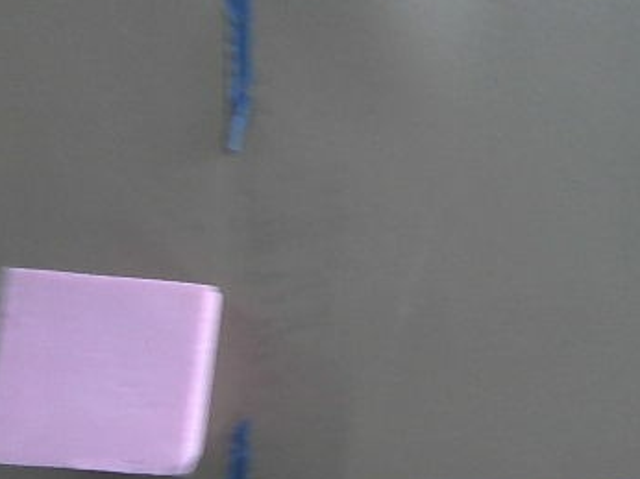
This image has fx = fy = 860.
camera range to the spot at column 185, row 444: 27.3 centimetres
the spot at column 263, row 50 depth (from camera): 32.3 centimetres
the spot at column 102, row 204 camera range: 31.0 centimetres
